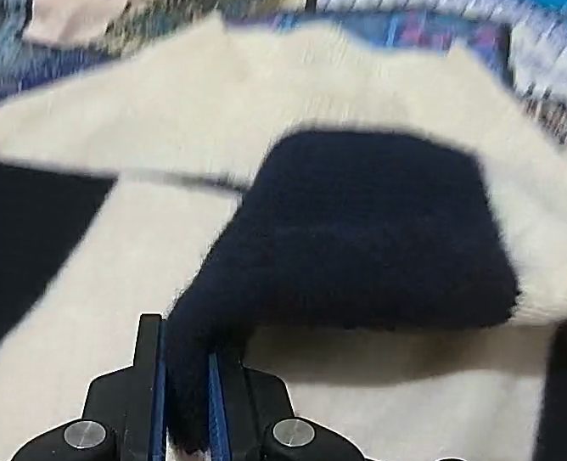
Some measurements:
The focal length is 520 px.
From the camera's viewpoint, is point (70, 401) closer in than point (188, 246)? (Y/N)
Answer: Y.
For point (126, 118) and point (547, 176), which is farther from the camera?
Answer: Point (126, 118).
What distance separates point (380, 122) from the camera?
Answer: Around 0.213 m.
Can you tell if point (269, 419) is closer to the camera than point (28, 337)? (Y/N)
Answer: Y.
Distance of point (70, 401) relative to point (547, 176)?
Answer: Around 0.200 m.
